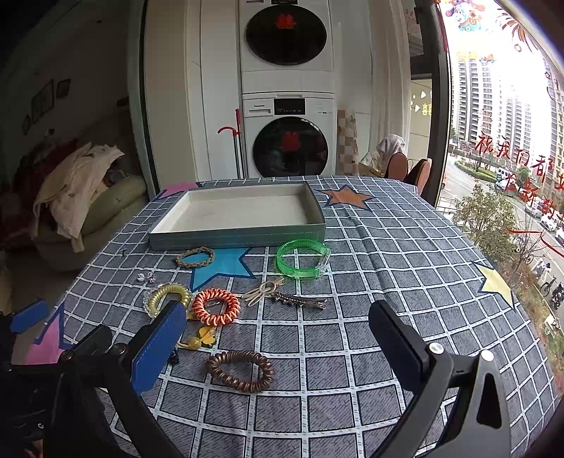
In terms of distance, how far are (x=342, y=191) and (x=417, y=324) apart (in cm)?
40.0

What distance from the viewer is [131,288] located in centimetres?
25.6

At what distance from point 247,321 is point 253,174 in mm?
1317

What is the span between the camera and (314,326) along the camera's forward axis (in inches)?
8.32

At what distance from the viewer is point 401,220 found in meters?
0.39

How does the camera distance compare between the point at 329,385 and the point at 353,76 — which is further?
the point at 353,76

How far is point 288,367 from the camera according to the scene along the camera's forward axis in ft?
0.57

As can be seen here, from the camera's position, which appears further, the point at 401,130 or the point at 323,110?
the point at 323,110

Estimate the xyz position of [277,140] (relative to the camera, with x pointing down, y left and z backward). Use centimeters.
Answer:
(-63.8, -0.7, -128.2)

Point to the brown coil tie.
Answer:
(240, 371)

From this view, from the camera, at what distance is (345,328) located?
8.00 inches

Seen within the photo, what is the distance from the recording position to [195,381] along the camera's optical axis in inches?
6.22

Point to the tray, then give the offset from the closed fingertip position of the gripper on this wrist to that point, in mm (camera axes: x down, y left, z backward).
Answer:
[236, 238], offset (-40, 60, -192)

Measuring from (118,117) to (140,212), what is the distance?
4.534ft

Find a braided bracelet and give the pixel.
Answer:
[195, 256]

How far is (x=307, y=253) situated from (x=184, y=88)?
1.10 meters

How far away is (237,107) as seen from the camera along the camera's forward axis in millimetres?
1185

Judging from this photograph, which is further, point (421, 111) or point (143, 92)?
point (421, 111)

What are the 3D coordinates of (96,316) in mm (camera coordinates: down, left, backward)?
(105, 248, -209)

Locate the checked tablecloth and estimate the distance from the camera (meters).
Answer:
(343,338), 0.193 meters

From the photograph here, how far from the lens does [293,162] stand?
1.36 m

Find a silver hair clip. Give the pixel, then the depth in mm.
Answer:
(300,300), 233 mm
